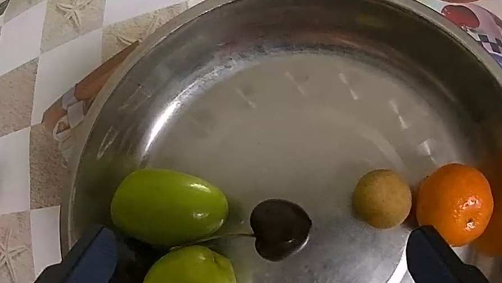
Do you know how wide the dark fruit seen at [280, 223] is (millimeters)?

Around 25mm across.

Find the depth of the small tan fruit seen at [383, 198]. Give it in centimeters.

That's 13.5cm.

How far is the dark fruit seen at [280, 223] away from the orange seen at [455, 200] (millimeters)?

It's about 74mm.

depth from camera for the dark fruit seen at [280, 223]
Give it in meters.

0.140m or so.

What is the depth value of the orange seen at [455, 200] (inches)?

Depth: 4.8in.

